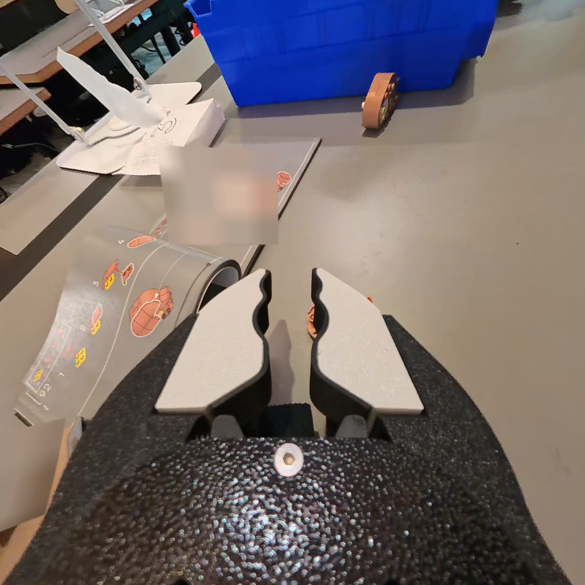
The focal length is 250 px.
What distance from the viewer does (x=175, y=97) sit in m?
0.398

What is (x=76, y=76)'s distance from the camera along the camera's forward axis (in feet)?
0.968

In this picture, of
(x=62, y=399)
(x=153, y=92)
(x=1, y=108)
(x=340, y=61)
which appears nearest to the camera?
(x=62, y=399)

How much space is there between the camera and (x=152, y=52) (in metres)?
2.356

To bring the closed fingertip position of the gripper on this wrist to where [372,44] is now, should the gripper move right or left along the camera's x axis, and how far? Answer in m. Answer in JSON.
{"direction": "right", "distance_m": 0.080}

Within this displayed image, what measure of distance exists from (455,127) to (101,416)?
0.323 metres

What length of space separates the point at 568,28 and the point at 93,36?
71.10 inches

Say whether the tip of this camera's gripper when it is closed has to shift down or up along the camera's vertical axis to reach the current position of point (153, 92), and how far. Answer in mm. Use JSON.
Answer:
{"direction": "up", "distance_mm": 337}

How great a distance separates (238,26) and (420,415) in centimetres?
37.9

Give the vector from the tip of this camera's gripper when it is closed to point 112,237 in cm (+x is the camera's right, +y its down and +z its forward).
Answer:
(-14.4, -3.3, 5.4)

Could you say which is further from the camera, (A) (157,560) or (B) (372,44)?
(B) (372,44)

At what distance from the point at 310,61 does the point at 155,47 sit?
2877 mm

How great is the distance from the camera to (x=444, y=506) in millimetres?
43

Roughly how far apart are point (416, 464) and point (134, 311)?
0.185 meters

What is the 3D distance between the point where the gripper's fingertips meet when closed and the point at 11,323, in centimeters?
29.1

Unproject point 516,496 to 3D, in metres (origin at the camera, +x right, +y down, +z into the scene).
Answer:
(0.044, 0.040, 0.048)

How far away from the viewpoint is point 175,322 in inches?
6.30

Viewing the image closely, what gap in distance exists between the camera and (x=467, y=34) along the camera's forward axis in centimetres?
21.8

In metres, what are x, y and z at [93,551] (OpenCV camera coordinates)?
(-0.031, 0.040, 0.038)

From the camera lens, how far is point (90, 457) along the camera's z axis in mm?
52

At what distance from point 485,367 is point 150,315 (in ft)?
0.687

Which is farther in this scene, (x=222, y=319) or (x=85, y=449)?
(x=222, y=319)

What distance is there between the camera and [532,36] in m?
0.271

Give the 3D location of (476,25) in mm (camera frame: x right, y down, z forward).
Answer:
(158, -230, 211)

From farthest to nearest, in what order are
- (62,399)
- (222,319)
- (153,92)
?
(153,92) → (62,399) → (222,319)

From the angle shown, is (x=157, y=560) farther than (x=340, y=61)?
No

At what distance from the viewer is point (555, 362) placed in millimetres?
132
